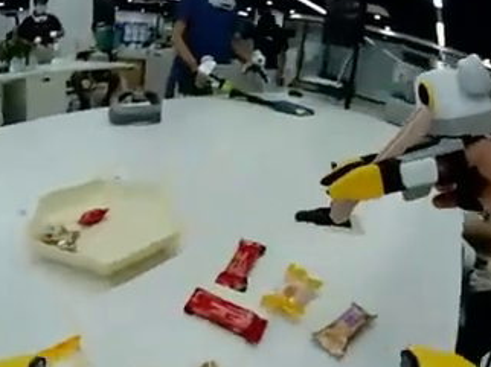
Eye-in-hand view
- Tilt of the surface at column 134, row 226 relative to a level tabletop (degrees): 5
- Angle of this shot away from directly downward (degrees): 66
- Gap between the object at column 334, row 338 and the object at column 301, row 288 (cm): 3
